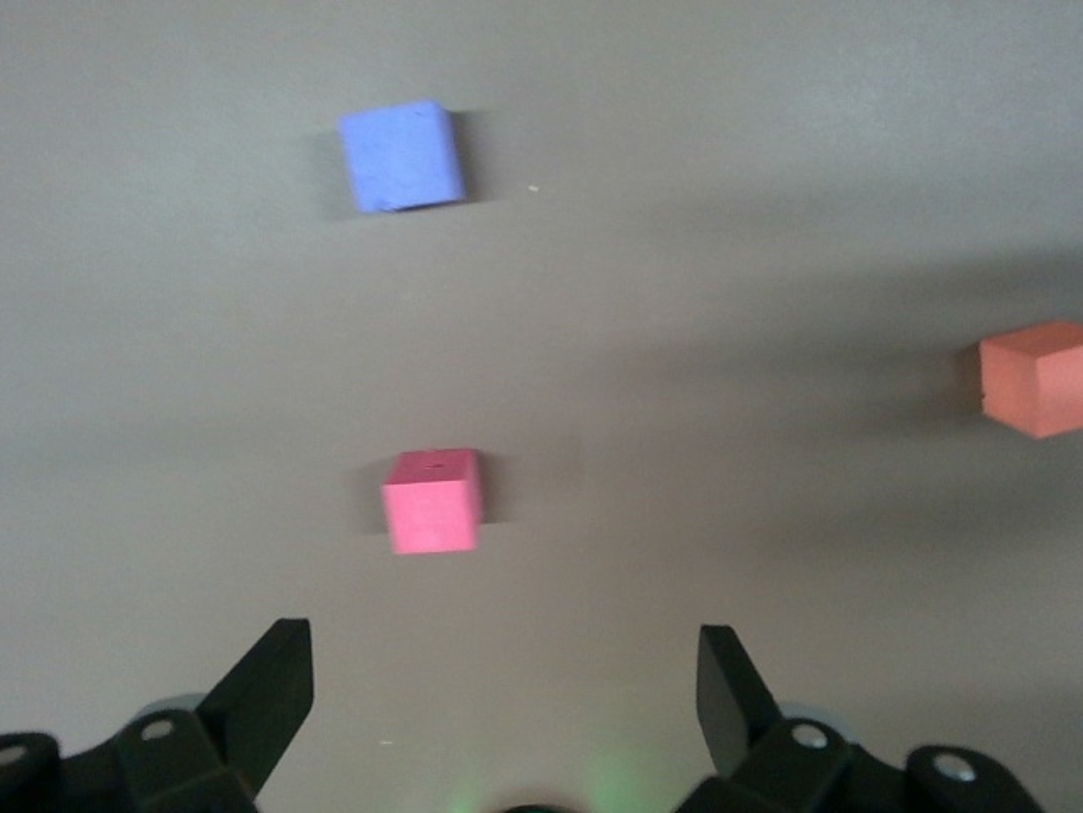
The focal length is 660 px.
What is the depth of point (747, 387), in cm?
51.4
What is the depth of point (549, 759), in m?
0.64
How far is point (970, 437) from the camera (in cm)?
53.0
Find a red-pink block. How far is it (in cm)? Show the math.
Position in the image: (434, 486)
Opposite edges: (429, 450), (435, 550)
Apparent span = sqrt((435 - 429)**2 + (550 - 450)**2) = 100 px
Actual span ~ 7.8 cm
Depth = focal length * actual span / apparent span = 660 * 7.8 / 100 = 51.5 cm
